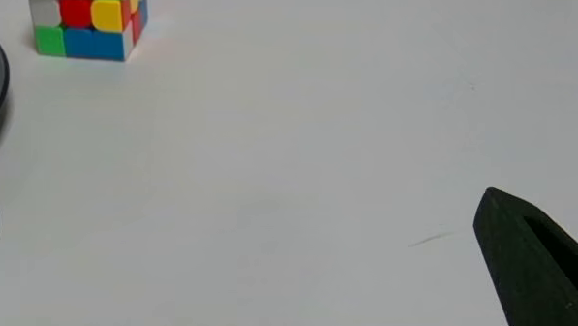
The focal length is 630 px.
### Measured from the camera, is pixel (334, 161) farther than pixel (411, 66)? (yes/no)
no

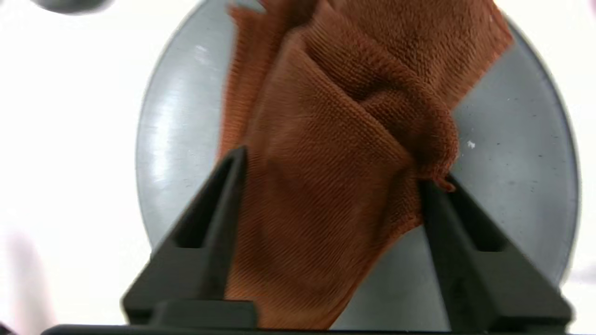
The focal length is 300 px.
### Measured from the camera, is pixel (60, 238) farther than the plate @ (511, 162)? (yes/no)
yes

